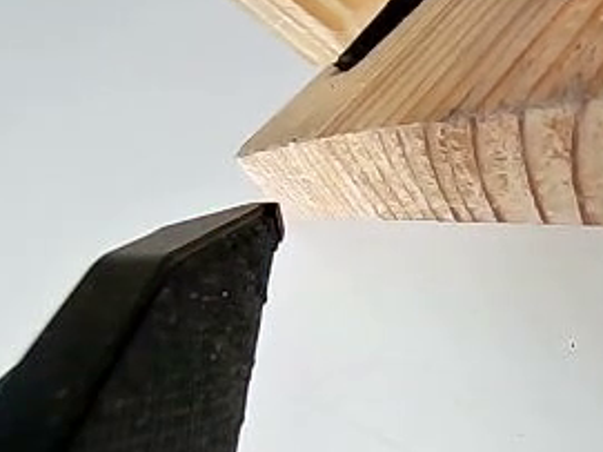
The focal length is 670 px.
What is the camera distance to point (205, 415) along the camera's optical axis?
0.08 metres

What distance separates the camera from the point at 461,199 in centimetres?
13.0

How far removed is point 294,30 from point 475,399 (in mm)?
110

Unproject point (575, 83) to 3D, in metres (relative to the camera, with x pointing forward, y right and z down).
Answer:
(0.088, 0.038, -0.020)

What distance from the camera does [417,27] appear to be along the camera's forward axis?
17.2 cm

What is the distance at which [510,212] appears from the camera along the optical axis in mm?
120

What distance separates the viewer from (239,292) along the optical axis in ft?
0.31

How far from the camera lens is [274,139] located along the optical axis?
7.00 inches

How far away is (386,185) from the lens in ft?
0.49

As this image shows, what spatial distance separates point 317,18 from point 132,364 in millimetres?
132

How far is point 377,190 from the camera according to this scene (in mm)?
153

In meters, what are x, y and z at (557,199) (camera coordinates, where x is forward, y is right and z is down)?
(0.103, 0.041, -0.004)

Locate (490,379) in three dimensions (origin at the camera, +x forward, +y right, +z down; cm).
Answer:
(14.8, 4.2, 3.5)

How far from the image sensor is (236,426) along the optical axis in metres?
0.09
